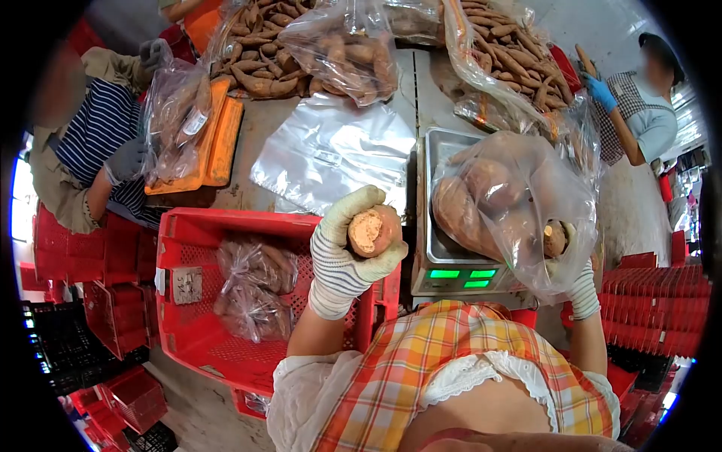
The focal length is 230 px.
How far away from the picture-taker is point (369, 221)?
0.196m

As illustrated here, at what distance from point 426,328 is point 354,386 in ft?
0.380

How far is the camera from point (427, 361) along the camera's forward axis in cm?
21.0

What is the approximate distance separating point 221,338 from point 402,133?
79.8 centimetres

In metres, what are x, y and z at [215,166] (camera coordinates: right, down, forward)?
(-0.333, -0.129, 0.418)

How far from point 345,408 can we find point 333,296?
0.396ft

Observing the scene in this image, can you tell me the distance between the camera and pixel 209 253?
65.3 centimetres

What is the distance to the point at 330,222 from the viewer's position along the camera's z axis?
200mm

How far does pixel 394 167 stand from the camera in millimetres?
495

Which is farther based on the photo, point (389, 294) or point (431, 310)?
point (389, 294)

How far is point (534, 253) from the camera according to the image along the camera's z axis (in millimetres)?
206

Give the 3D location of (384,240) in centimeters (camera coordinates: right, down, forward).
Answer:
(1.5, 1.3, 19.7)

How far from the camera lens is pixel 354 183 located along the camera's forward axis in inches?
18.23

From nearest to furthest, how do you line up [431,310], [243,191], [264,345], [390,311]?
[431,310], [390,311], [243,191], [264,345]

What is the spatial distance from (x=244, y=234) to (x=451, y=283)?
602mm

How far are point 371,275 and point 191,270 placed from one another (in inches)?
23.61

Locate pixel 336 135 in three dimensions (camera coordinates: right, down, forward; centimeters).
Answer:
(-6.7, -20.1, 49.1)

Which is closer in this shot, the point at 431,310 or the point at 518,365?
the point at 518,365

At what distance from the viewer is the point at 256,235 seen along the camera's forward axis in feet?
2.148

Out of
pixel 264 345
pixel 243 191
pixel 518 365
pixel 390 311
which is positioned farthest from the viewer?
pixel 264 345

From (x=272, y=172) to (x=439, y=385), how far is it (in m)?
0.487

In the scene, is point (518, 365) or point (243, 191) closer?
point (518, 365)

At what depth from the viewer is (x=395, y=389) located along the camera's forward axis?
0.176 m
